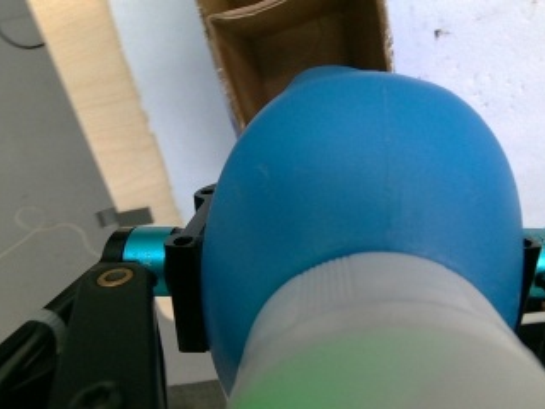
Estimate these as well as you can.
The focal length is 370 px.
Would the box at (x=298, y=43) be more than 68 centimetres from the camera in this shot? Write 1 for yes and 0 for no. 0
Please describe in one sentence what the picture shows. A smooth, rounded blue object with a translucent whitish part is held between black and teal gripper parts, with an open cardboard box on a pale surface behind it.
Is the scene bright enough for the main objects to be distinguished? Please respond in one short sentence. Yes, the scene is lit well enough for the main objects to be distinguished.
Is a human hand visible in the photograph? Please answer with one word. No
